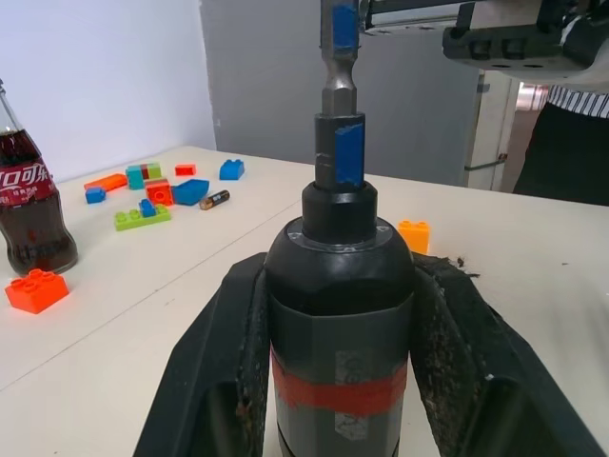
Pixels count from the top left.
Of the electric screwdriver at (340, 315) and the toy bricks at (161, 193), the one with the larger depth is the toy bricks.
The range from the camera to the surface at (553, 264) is 35 cm.
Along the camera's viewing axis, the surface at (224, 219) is 48 cm out.
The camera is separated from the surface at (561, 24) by 9 cm.
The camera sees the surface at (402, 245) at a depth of 8 cm.
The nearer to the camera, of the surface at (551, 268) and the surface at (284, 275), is the surface at (284, 275).
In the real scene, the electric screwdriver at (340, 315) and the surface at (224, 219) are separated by 42 cm, point to point.
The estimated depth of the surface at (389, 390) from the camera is 8 cm.
